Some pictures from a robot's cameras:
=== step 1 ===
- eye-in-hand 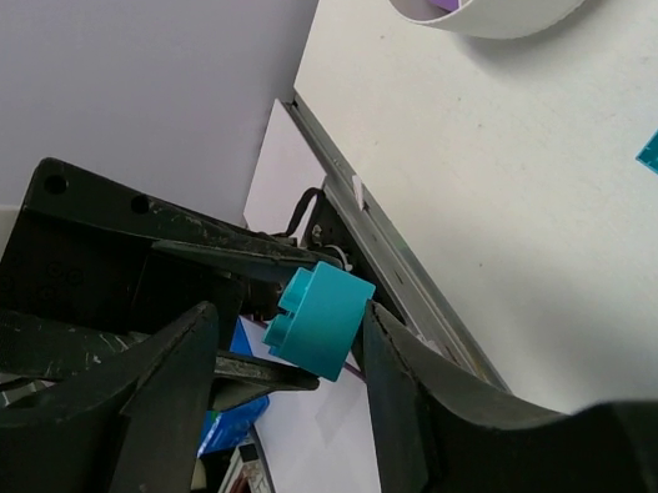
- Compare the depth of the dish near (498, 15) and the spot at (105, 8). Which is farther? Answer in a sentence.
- Of the pair the dish near (498, 15) and the spot at (105, 8), the one farther out is the spot at (105, 8).
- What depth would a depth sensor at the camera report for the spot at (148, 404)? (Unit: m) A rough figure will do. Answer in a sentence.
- The camera is separated from the spot at (148, 404) by 0.08 meters.
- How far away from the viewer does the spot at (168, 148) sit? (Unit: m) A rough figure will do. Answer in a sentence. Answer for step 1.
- The spot at (168, 148) lies at roughly 0.71 meters from the camera.
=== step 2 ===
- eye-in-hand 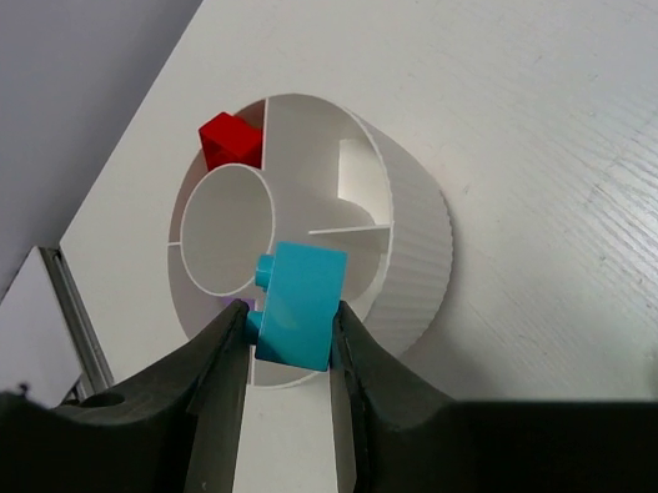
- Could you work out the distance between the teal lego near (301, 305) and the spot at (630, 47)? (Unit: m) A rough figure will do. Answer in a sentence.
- A string stretched from the teal lego near (301, 305) to the spot at (630, 47) would measure 0.23 meters.
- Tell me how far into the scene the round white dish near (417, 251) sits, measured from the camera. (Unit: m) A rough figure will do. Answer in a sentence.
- From where the picture was taken, the round white dish near (417, 251) is about 0.22 meters away.
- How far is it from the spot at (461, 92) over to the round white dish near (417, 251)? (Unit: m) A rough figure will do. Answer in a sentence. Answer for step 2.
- The distance separating the spot at (461, 92) and the round white dish near (417, 251) is roughly 0.13 meters.
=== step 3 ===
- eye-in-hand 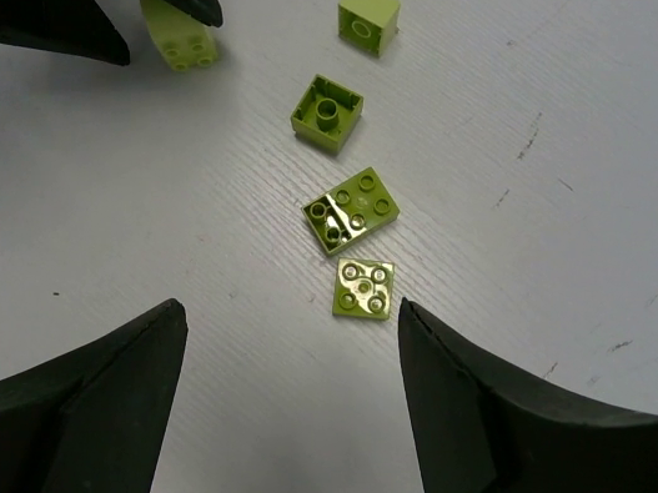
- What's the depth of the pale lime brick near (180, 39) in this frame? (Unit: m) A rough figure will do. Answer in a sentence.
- Looking through the camera, the pale lime brick near (180, 39) is about 0.29 meters away.
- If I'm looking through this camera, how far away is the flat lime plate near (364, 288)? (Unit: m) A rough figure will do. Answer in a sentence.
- The camera depth at the flat lime plate near (364, 288) is 0.28 meters.
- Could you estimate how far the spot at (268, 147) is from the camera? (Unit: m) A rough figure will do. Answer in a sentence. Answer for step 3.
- The spot at (268, 147) sits 0.31 meters from the camera.
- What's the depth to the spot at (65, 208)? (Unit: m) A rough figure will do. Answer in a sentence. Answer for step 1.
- The camera's distance to the spot at (65, 208) comes out to 0.18 meters.
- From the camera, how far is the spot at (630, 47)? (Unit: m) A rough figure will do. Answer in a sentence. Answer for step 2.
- The camera's distance to the spot at (630, 47) comes out to 0.25 meters.
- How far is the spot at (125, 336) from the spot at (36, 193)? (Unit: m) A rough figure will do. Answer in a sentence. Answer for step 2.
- The spot at (125, 336) and the spot at (36, 193) are 0.21 meters apart.
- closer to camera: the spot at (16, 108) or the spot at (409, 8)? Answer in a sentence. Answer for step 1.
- The spot at (16, 108) and the spot at (409, 8) differ in depth, and the closer of them is the spot at (409, 8).
